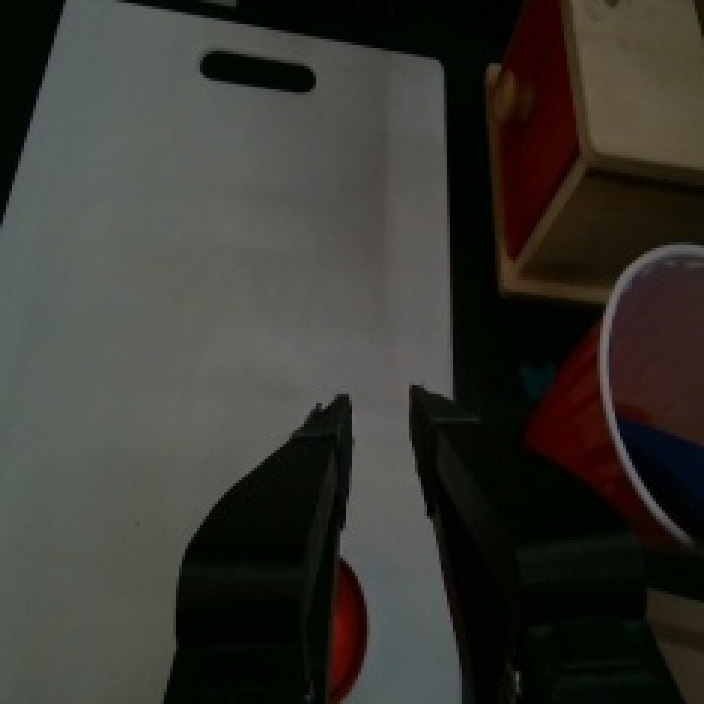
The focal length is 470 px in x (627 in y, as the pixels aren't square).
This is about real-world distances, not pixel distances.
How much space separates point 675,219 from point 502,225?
0.102m

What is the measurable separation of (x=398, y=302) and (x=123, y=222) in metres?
0.176

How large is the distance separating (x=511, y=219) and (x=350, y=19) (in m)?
0.180

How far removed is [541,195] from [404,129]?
109 millimetres

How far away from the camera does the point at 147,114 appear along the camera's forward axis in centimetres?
31.6

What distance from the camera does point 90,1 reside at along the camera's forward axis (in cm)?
33.5

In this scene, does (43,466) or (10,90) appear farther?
(10,90)

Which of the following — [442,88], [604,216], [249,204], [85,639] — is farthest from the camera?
[442,88]

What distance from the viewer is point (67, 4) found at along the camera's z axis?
332mm

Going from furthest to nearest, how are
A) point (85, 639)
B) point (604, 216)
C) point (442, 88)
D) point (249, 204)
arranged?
point (442, 88) → point (249, 204) → point (604, 216) → point (85, 639)

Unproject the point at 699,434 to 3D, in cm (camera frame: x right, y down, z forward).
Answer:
(18.4, 3.2, 24.3)

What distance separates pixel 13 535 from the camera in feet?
0.774

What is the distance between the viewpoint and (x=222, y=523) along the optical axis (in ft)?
0.259

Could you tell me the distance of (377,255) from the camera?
1.007 feet

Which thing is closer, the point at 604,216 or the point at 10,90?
the point at 604,216

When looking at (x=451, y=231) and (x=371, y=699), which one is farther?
(x=451, y=231)

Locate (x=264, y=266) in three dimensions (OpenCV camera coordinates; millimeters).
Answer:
(-55, -40, 294)

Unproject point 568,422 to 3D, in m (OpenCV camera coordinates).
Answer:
(0.104, 0.025, 0.222)

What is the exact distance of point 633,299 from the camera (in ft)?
0.703

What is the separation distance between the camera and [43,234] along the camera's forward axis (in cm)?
28.3

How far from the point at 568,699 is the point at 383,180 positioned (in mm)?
289

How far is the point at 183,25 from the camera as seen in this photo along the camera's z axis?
340 mm

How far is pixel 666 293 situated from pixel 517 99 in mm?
128
